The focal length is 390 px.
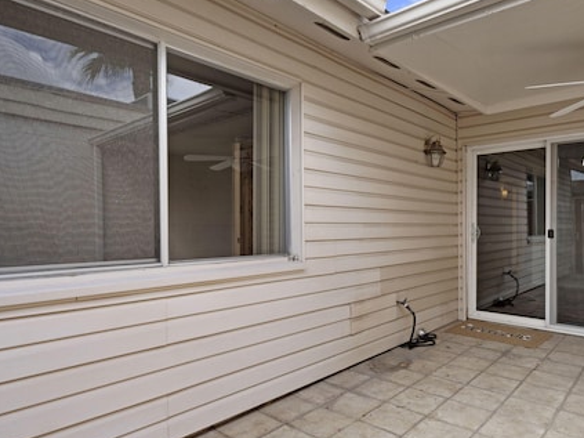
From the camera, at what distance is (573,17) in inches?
90.3

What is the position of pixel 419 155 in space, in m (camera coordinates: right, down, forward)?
(1.36, -0.67, 4.04)

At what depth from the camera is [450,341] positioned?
12.1 ft

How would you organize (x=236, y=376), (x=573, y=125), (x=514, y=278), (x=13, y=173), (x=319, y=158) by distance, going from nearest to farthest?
1. (x=13, y=173)
2. (x=236, y=376)
3. (x=319, y=158)
4. (x=573, y=125)
5. (x=514, y=278)

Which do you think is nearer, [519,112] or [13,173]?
[13,173]

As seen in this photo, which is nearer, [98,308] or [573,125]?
[98,308]

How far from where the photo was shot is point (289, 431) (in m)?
2.22

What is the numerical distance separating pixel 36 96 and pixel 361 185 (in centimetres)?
221

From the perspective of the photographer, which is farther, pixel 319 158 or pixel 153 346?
pixel 319 158

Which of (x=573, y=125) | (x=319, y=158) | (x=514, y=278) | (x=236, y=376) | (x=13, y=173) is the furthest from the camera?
(x=514, y=278)

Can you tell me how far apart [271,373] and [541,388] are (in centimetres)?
192

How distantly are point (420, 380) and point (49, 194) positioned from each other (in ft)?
8.49

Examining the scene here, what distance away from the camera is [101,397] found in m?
1.97

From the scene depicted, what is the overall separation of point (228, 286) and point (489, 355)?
7.95 ft

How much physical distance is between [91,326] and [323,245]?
1590 millimetres

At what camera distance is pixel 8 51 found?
6.15 ft

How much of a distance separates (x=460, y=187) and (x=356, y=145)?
6.75 ft

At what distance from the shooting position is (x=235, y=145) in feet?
8.72

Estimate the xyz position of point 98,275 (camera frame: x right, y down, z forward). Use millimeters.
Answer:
(-897, 275, 2007)

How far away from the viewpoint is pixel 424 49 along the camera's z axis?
291cm

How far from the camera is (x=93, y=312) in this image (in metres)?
1.97

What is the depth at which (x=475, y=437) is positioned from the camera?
6.52 feet

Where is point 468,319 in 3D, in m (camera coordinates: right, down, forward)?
(2.17, 1.23, 4.48)
